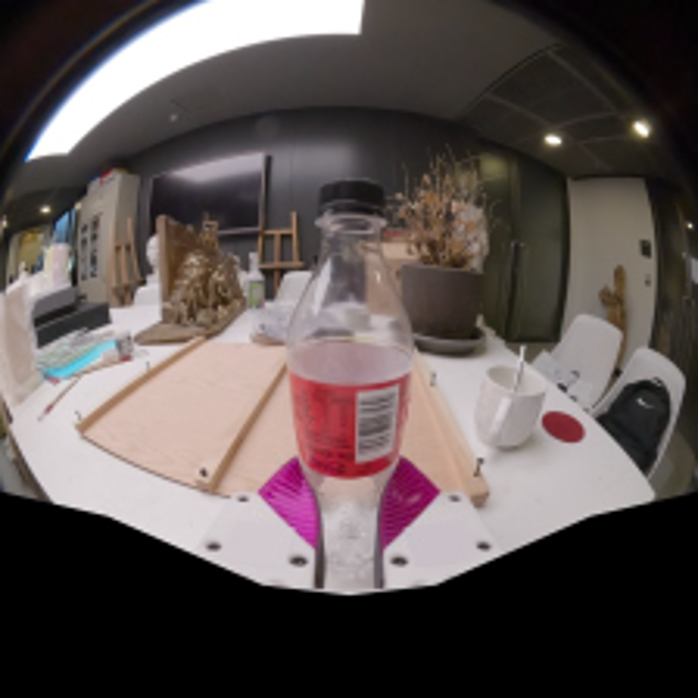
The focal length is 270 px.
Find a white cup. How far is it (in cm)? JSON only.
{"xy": [503, 419], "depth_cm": 25.5}
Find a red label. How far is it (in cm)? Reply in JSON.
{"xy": [341, 431], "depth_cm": 9.4}
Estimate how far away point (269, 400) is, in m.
0.41
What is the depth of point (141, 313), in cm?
109.6
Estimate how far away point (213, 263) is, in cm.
83.3
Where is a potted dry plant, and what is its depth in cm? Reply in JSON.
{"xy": [447, 213], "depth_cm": 66.7}
